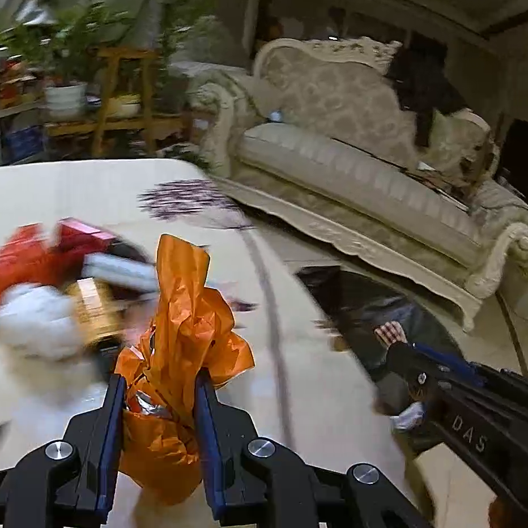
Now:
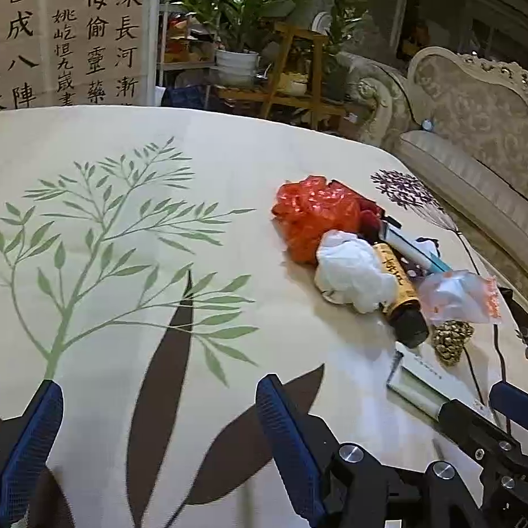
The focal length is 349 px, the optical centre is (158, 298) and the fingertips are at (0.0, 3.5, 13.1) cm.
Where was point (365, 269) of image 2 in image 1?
[28, 322]
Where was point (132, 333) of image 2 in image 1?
out of view
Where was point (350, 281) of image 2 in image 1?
[24, 335]
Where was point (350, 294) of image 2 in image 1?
[31, 346]
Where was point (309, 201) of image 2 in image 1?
[0, 259]
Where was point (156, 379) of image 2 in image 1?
out of view
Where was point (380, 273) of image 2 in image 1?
[52, 320]
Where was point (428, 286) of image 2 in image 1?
[152, 310]
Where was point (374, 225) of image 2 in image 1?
[79, 262]
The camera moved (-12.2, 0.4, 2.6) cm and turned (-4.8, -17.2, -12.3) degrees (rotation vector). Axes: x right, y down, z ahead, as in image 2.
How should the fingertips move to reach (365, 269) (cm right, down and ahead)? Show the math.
In image 1: (28, 322)
Lens distortion: too large to triangulate
Depth ~ 16.1 cm
Right of the camera ~ 11.0 cm
Down from the camera ~ -1.5 cm
From the fingertips = (right, down, depth) - fingertips = (11.0, -1.5, 16.1) - (0.0, 3.5, 13.1) = (11.0, -5.0, 3.0) cm
If I closed now, would that point be between the fingertips? no
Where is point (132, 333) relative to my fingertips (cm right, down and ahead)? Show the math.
In image 1: out of view, so can't triangulate
Depth ~ 16.9 cm
Right of the camera = (x - centre x) * depth / focal length = (132 - 158) * 16.9 / 349 = -1.3 cm
Down from the camera = (y - centre y) * depth / focal length = (333 - 298) * 16.9 / 349 = 1.7 cm
From the fingertips = (right, down, depth) - fingertips = (-1.3, 1.7, 16.9) - (0.0, 3.5, 13.1) = (-1.3, -1.8, 3.8) cm
If I closed now, would that point be between the fingertips? no
